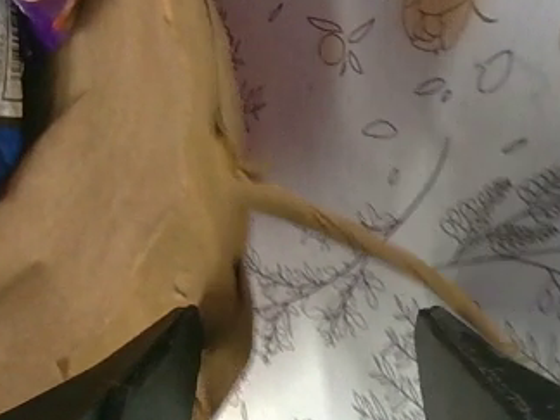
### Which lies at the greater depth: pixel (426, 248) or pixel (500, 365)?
pixel (426, 248)

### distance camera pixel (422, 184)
0.152 m

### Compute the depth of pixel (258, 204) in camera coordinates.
0.185 m

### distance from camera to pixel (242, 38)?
0.183 m

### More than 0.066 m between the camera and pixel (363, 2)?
yes

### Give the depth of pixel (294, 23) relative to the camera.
0.170 m

